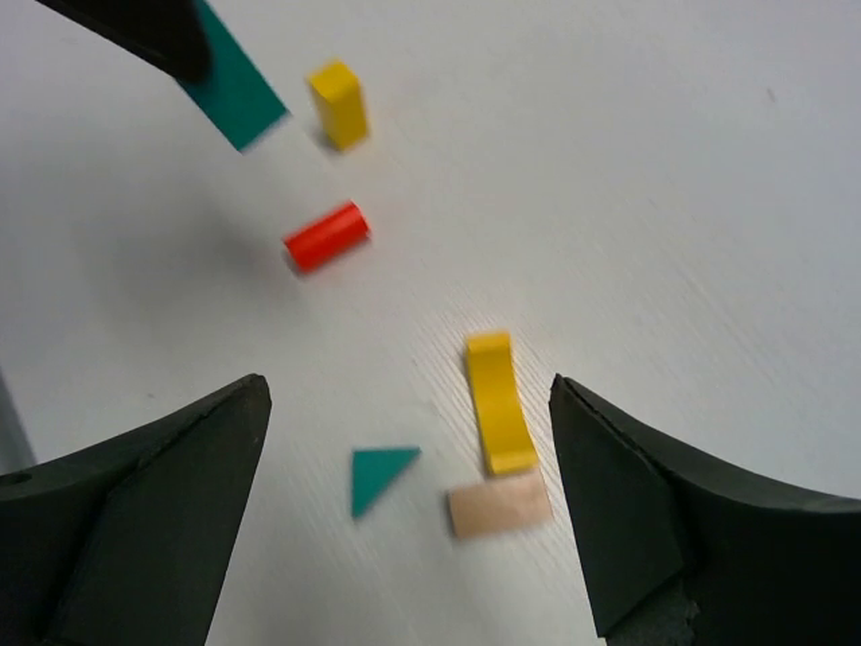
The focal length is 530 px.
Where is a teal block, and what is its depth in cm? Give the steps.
Location: (237, 100)
Edge pixels: (190, 98), (245, 56)
Size in pixels = sqrt((245 - 190)^2 + (98 - 56)^2) = 69 px
Actual size ≈ 2.4 cm
Distance from the camera = focal length * actual size / size in pixels = 530 * 2.4 / 69 = 18.4 cm
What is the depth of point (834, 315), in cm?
31.4
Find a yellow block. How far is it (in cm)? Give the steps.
Location: (509, 451)
Edge pixels: (485, 334), (514, 471)
Size in pixels = sqrt((514 - 485)^2 + (471 - 334)^2) = 140 px
Actual size ≈ 7.5 cm
Distance from the camera = focal length * actual size / size in pixels = 530 * 7.5 / 140 = 28.4 cm
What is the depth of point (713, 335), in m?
0.31
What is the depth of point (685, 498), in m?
0.07
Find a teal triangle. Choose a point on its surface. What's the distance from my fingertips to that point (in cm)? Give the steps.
Where the fingertips would meet: at (408, 389), depth ≈ 14.9 cm
Teal triangle: at (378, 467), depth ≈ 27.2 cm
Forward = object depth - fingertip depth = 27.2 - 14.9 = 12.3 cm
Right of the fingertips ≈ -2.1 cm
Down from the fingertips ≈ 5.4 cm
Distance = sqrt(forward^2 + right^2 + down^2) = sqrt(12.3^2 + (-2.1)^2 + 5.4^2) = 13.6 cm
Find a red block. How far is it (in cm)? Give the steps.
Location: (339, 229)
Edge pixels: (292, 257), (362, 217)
Size in pixels = sqrt((362 - 292)^2 + (257 - 217)^2) = 81 px
Actual size ≈ 4.9 cm
Distance from the camera = focal length * actual size / size in pixels = 530 * 4.9 / 81 = 32.1 cm
